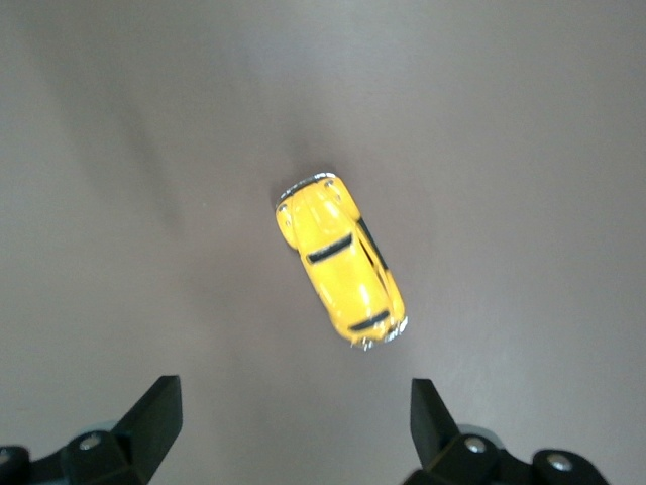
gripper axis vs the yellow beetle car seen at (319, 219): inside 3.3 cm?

No.

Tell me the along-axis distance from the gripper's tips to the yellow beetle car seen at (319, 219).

Approximately 6.2 cm.

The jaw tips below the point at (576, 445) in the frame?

No.

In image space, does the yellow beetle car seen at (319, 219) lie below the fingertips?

No.

